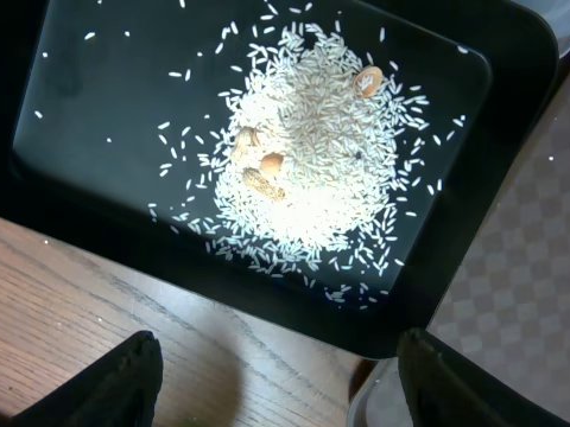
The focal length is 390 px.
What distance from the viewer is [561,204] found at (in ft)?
0.76

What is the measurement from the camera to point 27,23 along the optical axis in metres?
0.20

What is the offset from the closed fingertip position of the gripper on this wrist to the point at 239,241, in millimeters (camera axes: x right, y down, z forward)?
(-25, -17, 140)

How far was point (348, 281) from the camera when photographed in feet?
0.79

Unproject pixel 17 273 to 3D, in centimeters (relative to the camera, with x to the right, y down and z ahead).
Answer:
(-17.4, 3.9, 24.4)

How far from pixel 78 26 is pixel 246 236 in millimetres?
152

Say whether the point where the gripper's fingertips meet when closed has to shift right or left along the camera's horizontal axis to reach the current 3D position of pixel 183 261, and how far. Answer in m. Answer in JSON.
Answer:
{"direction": "left", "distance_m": 0.056}

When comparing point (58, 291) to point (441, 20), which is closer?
point (441, 20)

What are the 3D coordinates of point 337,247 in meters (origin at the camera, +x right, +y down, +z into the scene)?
(0.032, 0.021, 0.235)

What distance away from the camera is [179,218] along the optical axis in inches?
9.15

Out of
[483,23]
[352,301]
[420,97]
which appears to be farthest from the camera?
[352,301]

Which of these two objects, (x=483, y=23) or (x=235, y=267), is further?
(x=235, y=267)

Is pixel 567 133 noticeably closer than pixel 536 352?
Yes

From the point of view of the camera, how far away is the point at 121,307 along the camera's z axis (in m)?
0.25

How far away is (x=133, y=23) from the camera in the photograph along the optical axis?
21.2 centimetres

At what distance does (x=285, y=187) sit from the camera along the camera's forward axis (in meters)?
0.23

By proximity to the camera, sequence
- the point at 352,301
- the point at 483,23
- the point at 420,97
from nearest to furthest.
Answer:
the point at 483,23 < the point at 420,97 < the point at 352,301

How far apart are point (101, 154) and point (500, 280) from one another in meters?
0.25

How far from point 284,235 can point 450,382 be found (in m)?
0.17

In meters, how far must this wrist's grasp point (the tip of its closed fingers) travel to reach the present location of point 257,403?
0.19

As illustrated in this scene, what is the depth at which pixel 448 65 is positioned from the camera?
216 millimetres

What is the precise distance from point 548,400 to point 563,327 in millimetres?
51

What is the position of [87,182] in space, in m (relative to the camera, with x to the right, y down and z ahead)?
(-0.119, -0.019, 0.229)

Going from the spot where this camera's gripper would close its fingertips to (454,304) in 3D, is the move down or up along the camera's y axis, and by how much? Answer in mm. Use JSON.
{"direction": "down", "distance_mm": 23}

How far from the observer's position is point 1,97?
0.685 ft

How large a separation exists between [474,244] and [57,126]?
0.26 metres

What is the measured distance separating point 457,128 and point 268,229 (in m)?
0.12
